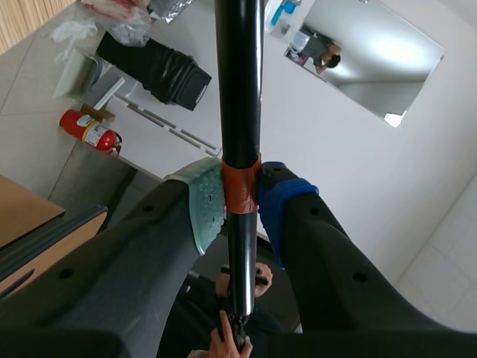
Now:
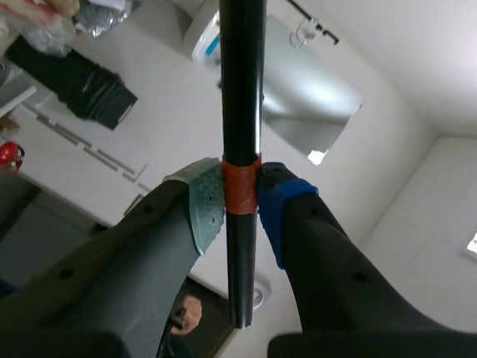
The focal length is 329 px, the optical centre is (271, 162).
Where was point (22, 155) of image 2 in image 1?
[120, 141]
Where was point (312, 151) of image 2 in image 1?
[387, 115]
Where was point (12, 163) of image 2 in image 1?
[113, 149]
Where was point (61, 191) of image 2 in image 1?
[154, 170]
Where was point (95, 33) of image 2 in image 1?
[168, 19]
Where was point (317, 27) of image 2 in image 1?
out of view
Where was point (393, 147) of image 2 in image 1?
out of view
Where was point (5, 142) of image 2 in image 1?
[106, 130]
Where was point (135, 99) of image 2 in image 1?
[209, 78]
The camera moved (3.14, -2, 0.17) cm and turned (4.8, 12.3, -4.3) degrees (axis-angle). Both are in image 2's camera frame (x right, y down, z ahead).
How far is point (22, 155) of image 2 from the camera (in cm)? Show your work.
Match in image 1: (120, 141)
Lens distortion: small
Without the rotation = (120, 141) rotated by (-4.8, -12.3, 4.3) degrees = (26, 152)
Shift in x = 26 - 22 = 4 px, too small to triangulate
Estimated depth: about 178.1 cm
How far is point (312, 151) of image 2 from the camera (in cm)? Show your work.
Match in image 1: (387, 115)
Lens distortion: small
Without the rotation = (387, 115) rotated by (-4.8, -12.3, 4.3) degrees = (314, 150)
Shift in x = 314 - 312 = 2 px, too small to triangulate
Estimated depth: about 238.6 cm
